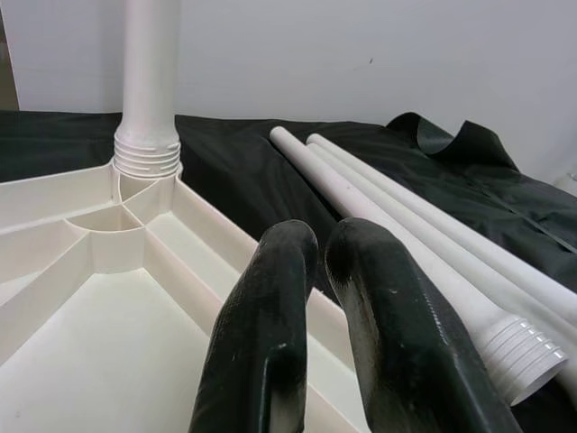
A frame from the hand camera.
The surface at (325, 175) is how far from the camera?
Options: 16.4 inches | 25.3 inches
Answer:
16.4 inches
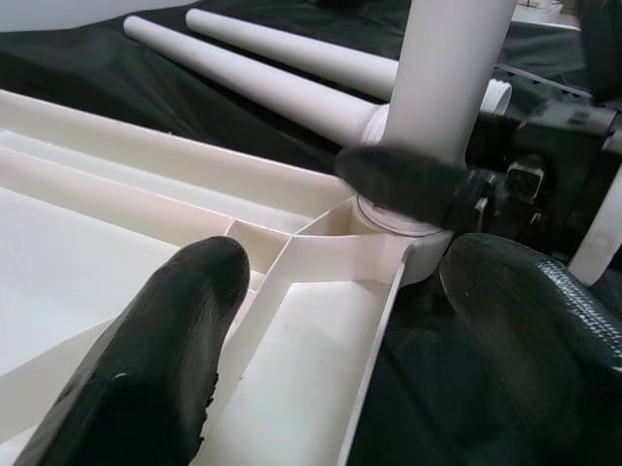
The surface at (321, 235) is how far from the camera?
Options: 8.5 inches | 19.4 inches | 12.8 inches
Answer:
8.5 inches
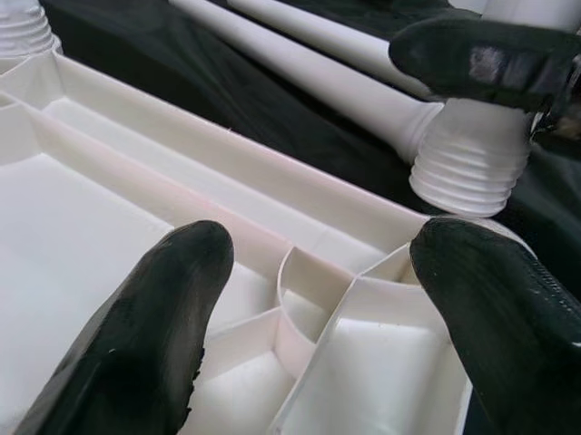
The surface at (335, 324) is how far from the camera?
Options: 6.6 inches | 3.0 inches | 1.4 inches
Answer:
6.6 inches
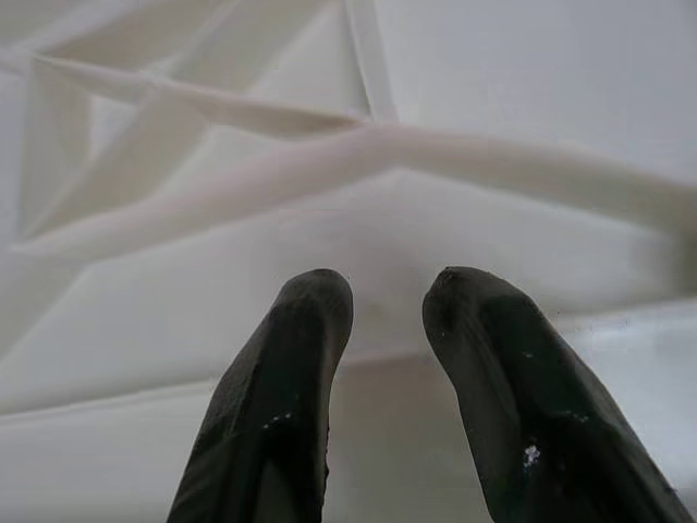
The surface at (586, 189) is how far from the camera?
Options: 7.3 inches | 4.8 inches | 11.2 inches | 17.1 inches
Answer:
4.8 inches
